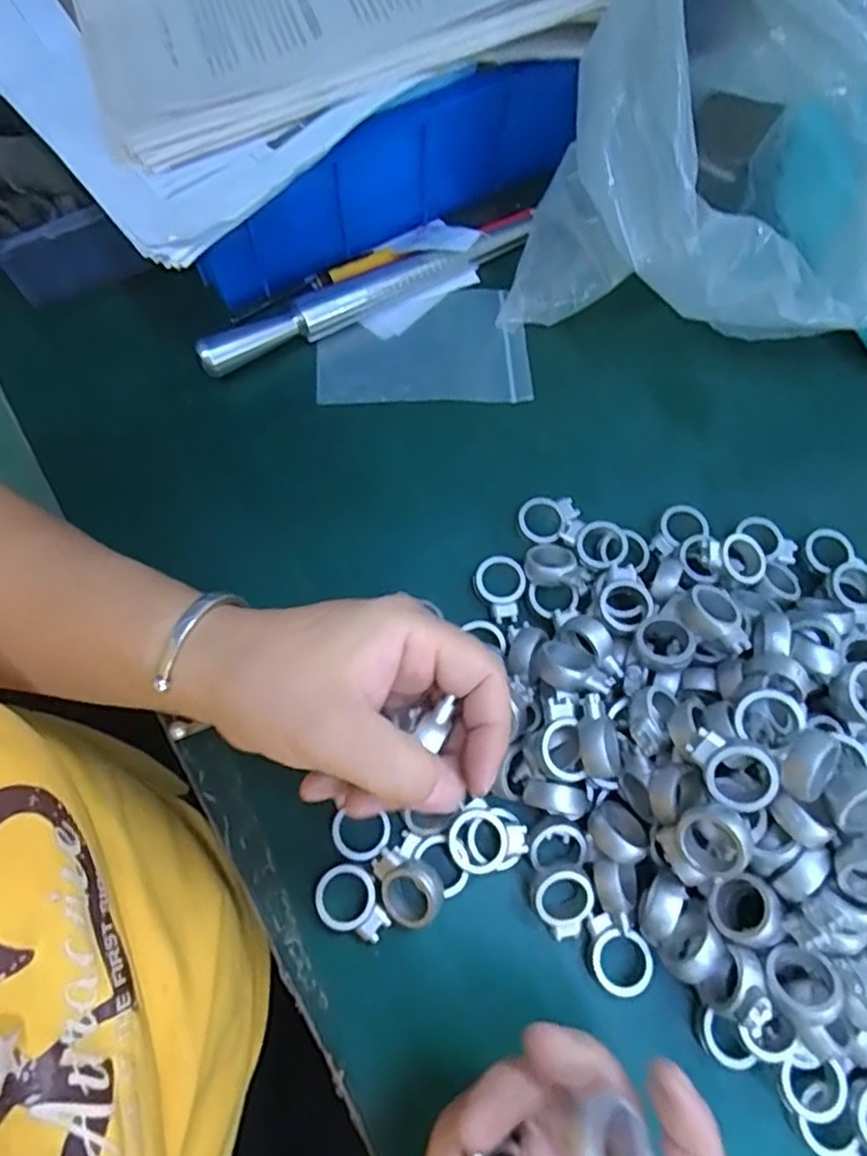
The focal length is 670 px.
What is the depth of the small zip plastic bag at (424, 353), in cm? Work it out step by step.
Endpoints: (316, 347), (527, 345)
Real span ≈ 12.5 cm
Span in the image = √((527 - 316)² + (347 - 345)²) = 211 px
Depth = focal length · real span / span in the image = 670 · 12.5 / 211 = 39.7 cm
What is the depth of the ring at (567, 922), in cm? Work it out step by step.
Endpoints: (561, 869), (561, 941)
Real span ≈ 3.1 cm
Span in the image = 941 - 869 = 72 px
Depth = focal length · real span / span in the image = 670 · 3.1 / 72 = 28.8 cm
